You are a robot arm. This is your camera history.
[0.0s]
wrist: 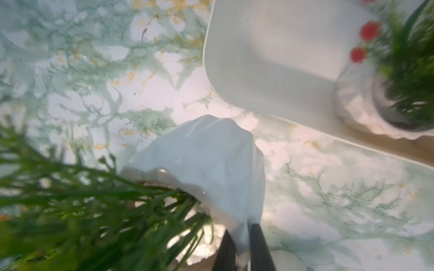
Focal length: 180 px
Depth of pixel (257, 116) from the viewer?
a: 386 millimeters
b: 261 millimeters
b: 261 millimeters
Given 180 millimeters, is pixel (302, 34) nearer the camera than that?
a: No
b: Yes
a: No
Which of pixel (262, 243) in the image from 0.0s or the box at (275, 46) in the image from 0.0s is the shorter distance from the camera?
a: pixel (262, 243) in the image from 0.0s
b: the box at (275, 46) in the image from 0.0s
a: pixel (262, 243) in the image from 0.0s
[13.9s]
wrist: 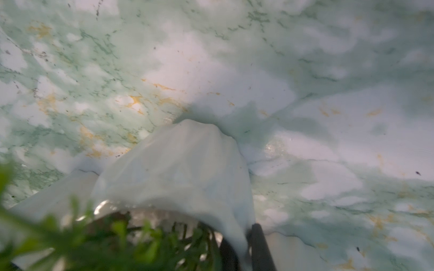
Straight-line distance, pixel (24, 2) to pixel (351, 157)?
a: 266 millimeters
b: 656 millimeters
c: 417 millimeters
a: 266 millimeters
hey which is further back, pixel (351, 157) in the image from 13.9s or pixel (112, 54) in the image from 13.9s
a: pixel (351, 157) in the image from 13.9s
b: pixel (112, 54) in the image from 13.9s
b: pixel (112, 54) in the image from 13.9s
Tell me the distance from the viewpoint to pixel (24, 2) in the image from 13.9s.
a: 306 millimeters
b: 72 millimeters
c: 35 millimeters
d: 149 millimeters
d: 149 millimeters
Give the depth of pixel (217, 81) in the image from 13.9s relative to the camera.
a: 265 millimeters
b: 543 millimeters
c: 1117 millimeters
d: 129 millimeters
d: 129 millimeters
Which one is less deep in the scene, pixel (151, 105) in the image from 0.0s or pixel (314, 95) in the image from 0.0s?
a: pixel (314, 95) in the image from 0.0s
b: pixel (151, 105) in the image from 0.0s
a: pixel (314, 95) in the image from 0.0s
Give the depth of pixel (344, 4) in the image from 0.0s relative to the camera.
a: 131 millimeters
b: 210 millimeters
b: 210 millimeters
